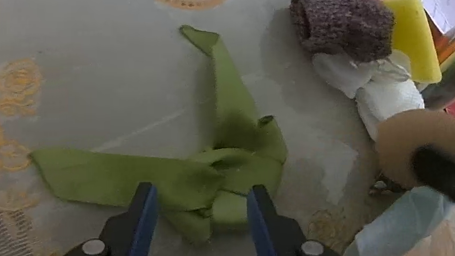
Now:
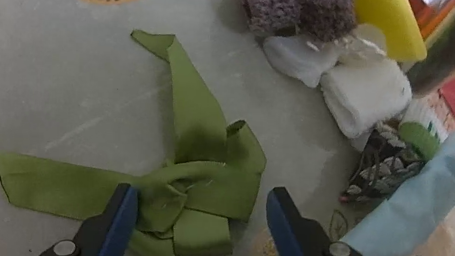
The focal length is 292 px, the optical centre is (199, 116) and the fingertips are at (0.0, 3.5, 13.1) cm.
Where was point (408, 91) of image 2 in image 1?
[421, 107]
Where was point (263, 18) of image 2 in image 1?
[320, 38]
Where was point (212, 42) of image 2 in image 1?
[272, 52]
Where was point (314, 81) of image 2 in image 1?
[352, 94]
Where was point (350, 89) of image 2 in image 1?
[379, 102]
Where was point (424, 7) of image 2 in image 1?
[440, 36]
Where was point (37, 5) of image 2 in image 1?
out of view
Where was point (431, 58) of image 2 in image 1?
[444, 81]
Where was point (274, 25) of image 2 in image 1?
[326, 45]
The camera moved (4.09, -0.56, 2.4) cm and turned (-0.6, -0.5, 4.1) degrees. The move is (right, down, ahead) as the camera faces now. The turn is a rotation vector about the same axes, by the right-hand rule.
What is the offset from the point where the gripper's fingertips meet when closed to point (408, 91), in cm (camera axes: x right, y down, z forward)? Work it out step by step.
Match in image 1: (421, 107)
Lens distortion: too large to triangulate
Estimated depth: about 17.2 cm
Right of the camera: about 15.2 cm
Down from the camera: about -1.8 cm
Offset = (right, down, depth) - fingertips = (15.2, -1.8, 17.2) - (0.0, 3.5, 13.1) = (15.2, -5.3, 4.1) cm
If I closed now, would that point be between the fingertips? no
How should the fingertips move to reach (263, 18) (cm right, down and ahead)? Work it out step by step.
Match in image 1: (320, 38)
Lens distortion: too large to triangulate
Estimated depth: about 14.4 cm
Right of the camera: about 3.4 cm
Down from the camera: about -5.1 cm
Offset = (right, down, depth) - fingertips = (3.4, -5.1, 14.4) - (0.0, 3.5, 13.1) = (3.4, -8.6, 1.3) cm
If I closed now, would that point be between the fingertips? no
